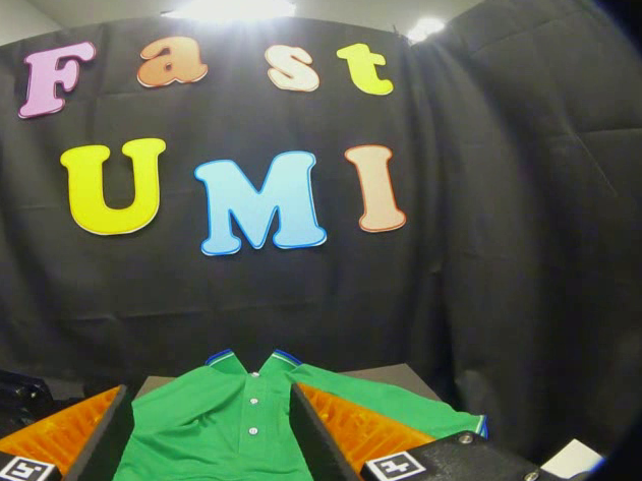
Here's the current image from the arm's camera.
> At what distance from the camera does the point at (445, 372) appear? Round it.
Its depth is about 38 inches.
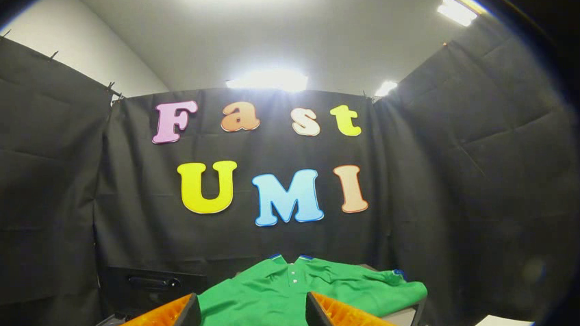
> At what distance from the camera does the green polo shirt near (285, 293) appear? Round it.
Its depth is about 14 inches.
